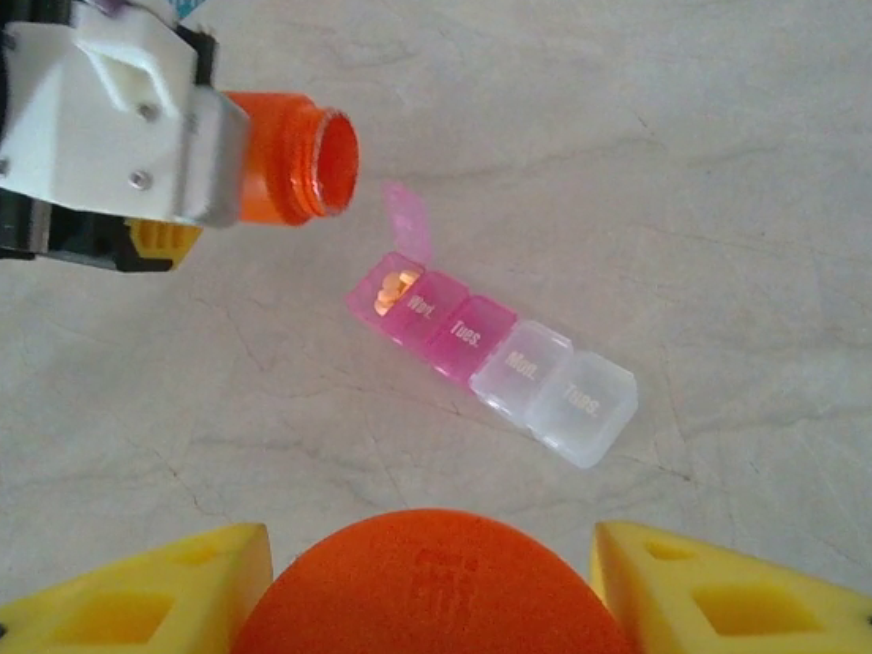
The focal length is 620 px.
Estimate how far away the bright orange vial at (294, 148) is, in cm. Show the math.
Actual span: about 4.8 cm
Edge pixels: (288, 93), (303, 223)
Span in the image = sqrt((303 - 288)^2 + (223 - 93)^2) = 131 px
Distance = focal length * actual span / span in the image = 620 * 4.8 / 131 = 22.7 cm
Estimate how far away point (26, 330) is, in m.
0.42
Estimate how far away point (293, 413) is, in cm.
30.9
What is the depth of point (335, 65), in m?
0.48
